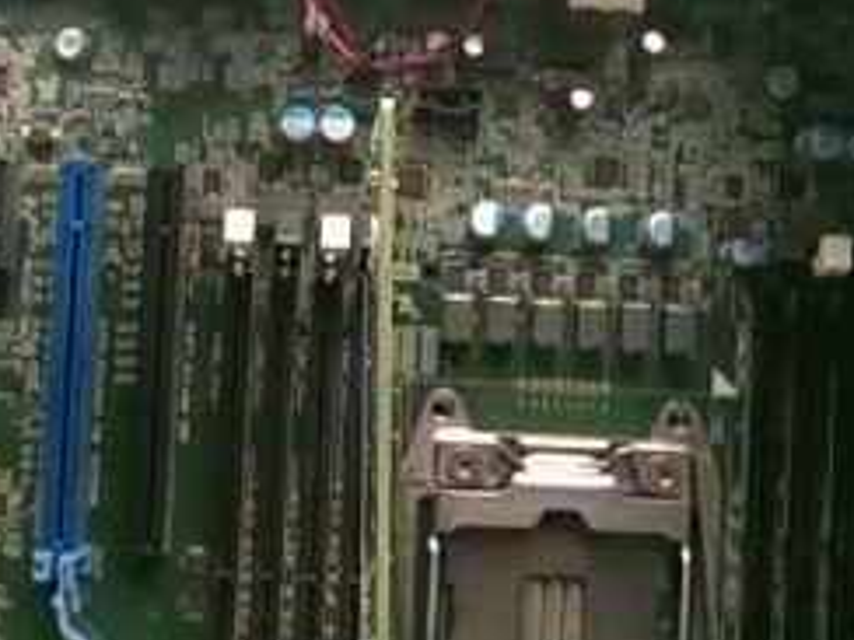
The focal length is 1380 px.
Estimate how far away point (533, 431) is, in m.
0.329
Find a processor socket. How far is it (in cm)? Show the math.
Location: (554, 610)
Edge pixels: (422, 620), (691, 603)
Size in pixels = sqrt((691 - 422)**2 + (620 - 603)**2) = 270 px
Actual size ~ 6.4 cm
Distance = focal length * actual size / size in pixels = 1380 * 6.4 / 270 = 32.7 cm
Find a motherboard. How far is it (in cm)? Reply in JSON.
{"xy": [600, 141], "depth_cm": 33.2}
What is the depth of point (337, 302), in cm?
32.8
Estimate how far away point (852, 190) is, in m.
0.331
